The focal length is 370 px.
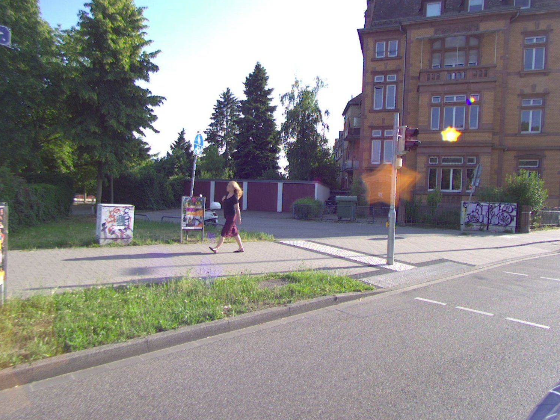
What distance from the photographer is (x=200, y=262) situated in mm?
7640

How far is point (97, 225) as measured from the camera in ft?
28.7

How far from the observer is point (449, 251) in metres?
12.1

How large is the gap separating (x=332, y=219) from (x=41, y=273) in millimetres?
17678

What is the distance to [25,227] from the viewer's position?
11720mm

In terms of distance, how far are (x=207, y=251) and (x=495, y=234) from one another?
1329cm

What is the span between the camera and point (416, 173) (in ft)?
82.6

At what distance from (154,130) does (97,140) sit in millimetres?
4950

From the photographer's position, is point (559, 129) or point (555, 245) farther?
point (559, 129)

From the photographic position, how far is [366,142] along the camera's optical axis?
26613mm

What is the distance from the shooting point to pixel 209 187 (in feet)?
98.5

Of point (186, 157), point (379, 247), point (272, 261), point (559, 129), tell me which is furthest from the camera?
point (186, 157)

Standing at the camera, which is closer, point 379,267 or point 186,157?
point 379,267

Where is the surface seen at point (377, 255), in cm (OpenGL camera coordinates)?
(253, -114, -984)

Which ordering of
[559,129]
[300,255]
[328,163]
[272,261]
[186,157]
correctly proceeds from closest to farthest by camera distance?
[272,261] < [300,255] < [559,129] < [328,163] < [186,157]

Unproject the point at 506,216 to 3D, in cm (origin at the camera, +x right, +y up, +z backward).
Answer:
(1085, -28, -1848)

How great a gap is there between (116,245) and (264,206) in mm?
20110

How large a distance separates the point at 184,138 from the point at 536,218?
5967cm

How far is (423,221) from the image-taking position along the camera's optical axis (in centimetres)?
2027

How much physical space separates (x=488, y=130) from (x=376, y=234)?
43.3 feet

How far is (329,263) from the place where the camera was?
8.39 m

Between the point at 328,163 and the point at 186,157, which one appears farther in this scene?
the point at 186,157

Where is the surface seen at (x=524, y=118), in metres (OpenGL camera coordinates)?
(15.20, 5.53, -24.00)
